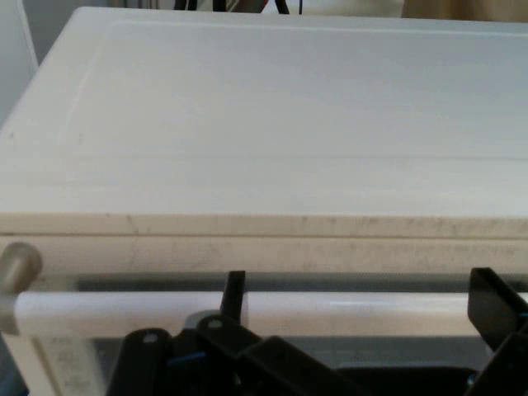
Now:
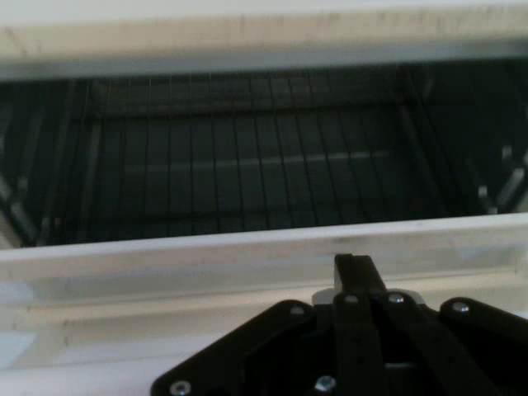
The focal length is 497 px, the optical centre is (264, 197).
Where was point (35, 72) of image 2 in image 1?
[140, 245]
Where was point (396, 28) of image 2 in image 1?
[420, 230]
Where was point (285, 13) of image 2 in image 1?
[336, 216]
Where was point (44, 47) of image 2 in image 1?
[152, 229]
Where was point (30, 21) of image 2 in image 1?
[146, 211]
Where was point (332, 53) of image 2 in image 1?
[370, 244]
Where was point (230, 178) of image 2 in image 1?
hidden
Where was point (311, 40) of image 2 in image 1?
[354, 234]
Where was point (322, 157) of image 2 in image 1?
hidden
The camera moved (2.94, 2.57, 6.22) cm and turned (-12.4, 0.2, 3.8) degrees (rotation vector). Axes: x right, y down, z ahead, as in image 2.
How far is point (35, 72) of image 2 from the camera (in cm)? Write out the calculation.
Same point in image 1: (140, 245)
Lens distortion: small
Corrected for the turn = (140, 245) rotated by (12.4, -0.2, -3.8) degrees = (138, 145)
Shift in x = 138 - 35 = 103 px
Pixels from centre = 138 - 264 = -126 px
Depth = (focal length · move right - pixels from centre · move ahead) / shift = (497 · 2.94 - (-126) · 6.22) / 103 = (1461.18 - (-783.72)) / 103 = 2244.9 / 103 = 21.8 cm
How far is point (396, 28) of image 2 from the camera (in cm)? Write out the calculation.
Same point in image 1: (420, 230)
Lens distortion: small
Corrected for the turn = (420, 230) rotated by (12.4, -0.2, -3.8) degrees = (418, 111)
Shift in y = 111 - 28 = 83 px
Pixels from centre = 111 - 197 = -86 px
Depth = (focal length · move down - pixels from centre · move ahead) / shift = (497 · 2.57 - (-86) · 6.22) / 83 = (1277.29 - (-534.92)) / 83 = 1812.21 / 83 = 21.8 cm
